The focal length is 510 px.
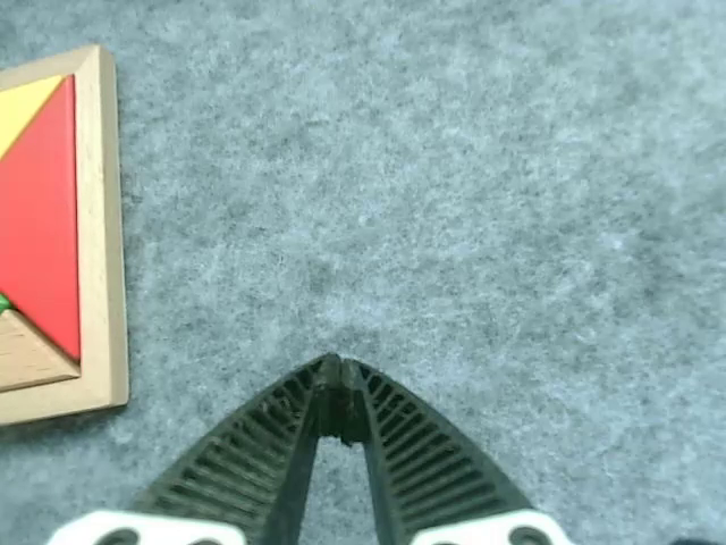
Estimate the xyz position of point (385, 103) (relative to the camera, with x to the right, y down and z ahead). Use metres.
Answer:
(0.003, -0.052, 0.156)

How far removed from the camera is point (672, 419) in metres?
0.127

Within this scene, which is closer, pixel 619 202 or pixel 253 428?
pixel 253 428

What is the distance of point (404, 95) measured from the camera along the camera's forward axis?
156mm

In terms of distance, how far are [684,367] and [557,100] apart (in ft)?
0.257

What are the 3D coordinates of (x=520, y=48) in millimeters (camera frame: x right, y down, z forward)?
(43, -66, 151)

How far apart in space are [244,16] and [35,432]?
14.9 centimetres

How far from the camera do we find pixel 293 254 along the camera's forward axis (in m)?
0.151

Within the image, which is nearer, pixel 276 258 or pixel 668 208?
pixel 668 208

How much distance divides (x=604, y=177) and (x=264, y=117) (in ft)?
0.337

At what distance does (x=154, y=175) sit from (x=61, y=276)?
0.137 ft

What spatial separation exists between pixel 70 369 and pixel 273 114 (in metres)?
0.097

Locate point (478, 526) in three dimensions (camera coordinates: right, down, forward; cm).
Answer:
(1.5, 3.8, 7.7)

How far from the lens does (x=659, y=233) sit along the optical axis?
13.2cm

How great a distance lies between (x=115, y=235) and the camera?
0.161m

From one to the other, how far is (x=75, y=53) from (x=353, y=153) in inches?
4.03

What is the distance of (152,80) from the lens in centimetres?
17.5

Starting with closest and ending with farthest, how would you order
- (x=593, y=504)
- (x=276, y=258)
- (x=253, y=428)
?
1. (x=253, y=428)
2. (x=593, y=504)
3. (x=276, y=258)

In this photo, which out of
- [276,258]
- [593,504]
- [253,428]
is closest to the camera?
[253,428]

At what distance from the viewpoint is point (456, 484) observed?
88 mm

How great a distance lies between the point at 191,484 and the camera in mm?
84

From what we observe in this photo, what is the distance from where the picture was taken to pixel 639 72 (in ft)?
0.462
